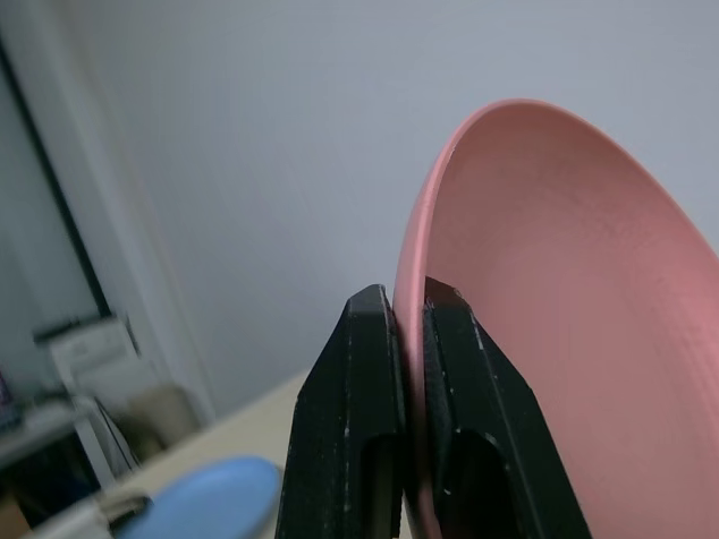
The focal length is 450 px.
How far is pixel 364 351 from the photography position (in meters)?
0.068

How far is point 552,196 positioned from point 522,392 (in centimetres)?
11.9

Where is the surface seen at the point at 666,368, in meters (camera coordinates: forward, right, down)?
(0.179, 0.123, 0.040)

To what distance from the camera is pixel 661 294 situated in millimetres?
188

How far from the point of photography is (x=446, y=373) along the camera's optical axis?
65 mm

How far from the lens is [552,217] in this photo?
166 millimetres

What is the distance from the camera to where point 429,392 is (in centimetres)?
6.8

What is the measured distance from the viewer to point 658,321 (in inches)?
7.30

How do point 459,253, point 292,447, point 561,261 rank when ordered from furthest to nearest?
point 561,261
point 459,253
point 292,447

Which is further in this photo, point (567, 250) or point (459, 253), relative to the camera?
point (567, 250)

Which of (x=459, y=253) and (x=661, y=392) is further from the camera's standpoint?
(x=661, y=392)

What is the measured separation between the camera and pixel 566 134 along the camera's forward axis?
0.520ft

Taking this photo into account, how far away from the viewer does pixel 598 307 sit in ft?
0.568

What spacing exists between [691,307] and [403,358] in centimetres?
17.4

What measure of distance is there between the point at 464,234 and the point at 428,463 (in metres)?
0.079

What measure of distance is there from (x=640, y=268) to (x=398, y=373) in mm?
166

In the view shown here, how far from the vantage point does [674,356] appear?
182 mm

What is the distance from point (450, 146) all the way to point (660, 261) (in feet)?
0.456

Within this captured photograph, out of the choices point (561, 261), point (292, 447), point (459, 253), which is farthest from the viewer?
point (561, 261)

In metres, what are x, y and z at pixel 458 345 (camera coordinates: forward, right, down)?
(0.069, 0.015, 0.012)

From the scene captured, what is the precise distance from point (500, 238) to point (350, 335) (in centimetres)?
9.2

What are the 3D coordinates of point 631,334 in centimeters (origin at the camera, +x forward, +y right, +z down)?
(17.8, 10.8, 2.6)
